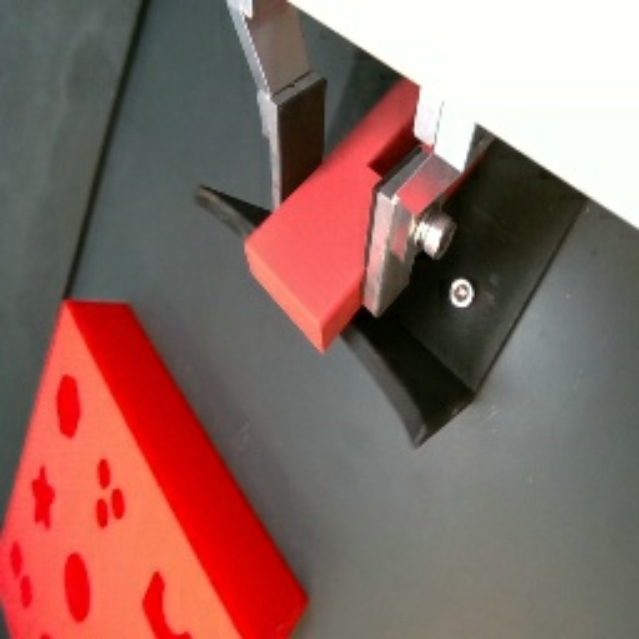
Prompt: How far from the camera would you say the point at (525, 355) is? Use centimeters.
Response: Estimated at 16.5 centimeters.

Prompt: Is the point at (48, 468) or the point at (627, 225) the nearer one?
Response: The point at (627, 225) is the nearer one.

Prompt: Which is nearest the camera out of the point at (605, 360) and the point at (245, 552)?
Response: The point at (605, 360).

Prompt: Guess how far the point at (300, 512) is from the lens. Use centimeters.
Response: Close to 22.9 centimeters.

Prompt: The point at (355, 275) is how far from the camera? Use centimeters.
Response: Close to 13.9 centimeters.

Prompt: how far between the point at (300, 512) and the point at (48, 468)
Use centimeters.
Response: Best guess: 20.8 centimeters.

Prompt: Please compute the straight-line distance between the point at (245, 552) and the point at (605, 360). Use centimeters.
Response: Best guess: 19.1 centimeters.

